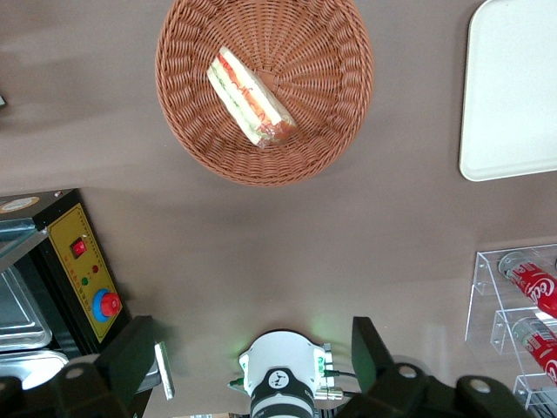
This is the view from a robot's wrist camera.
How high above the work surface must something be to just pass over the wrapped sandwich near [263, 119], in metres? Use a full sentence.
Measured up from the work surface, the highest point of the wrapped sandwich near [263, 119] is at 0.13m.
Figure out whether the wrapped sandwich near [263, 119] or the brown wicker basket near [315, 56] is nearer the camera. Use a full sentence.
Comparing how far the brown wicker basket near [315, 56] and the wrapped sandwich near [263, 119] are from the camera, the nearer is the wrapped sandwich.
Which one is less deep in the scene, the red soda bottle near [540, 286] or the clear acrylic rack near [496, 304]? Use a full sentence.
Of the red soda bottle near [540, 286] and the clear acrylic rack near [496, 304], the camera is closer to the red soda bottle.
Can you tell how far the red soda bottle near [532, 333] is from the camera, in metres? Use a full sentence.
Along the camera's viewing axis, the red soda bottle near [532, 333] is 0.59m out.
